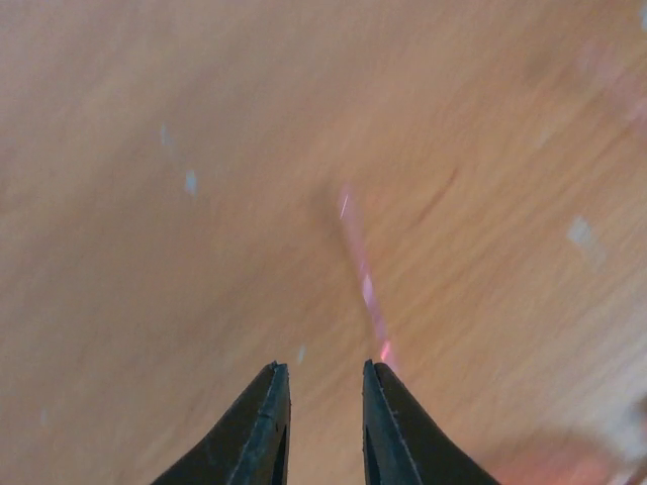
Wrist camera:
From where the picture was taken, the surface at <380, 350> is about 176 millimetres away.
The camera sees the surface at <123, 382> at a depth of 213 millimetres.
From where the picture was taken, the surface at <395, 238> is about 179 millimetres away.
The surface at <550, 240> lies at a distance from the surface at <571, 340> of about 40 millimetres.
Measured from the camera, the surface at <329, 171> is 192 millimetres away.
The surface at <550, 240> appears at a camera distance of 161 millimetres.
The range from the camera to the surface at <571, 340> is 155 millimetres.
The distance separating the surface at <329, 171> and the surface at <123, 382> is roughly 158 millimetres.
